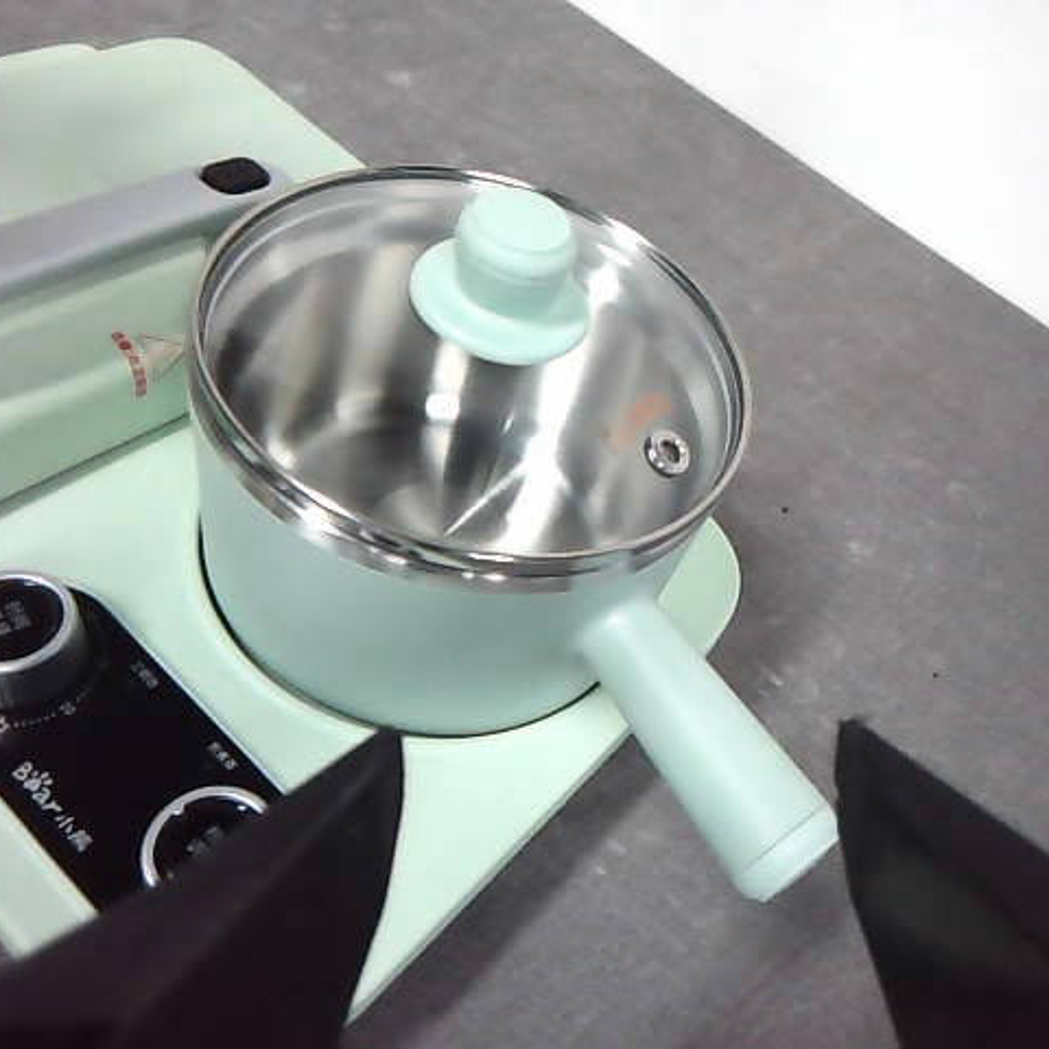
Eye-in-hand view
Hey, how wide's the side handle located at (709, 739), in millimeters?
I'd estimate 28 millimeters.

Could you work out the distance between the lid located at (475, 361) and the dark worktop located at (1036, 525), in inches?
Approximately 14.9 inches.

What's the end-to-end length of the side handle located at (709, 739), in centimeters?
It measures roughly 8.2 centimeters.

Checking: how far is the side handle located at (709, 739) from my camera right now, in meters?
The camera is 0.251 meters from the side handle located at (709, 739).

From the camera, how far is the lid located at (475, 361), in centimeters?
Looks like 26.3 centimeters.

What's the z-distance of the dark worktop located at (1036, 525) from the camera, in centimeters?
The camera is 53.2 centimeters from the dark worktop located at (1036, 525).

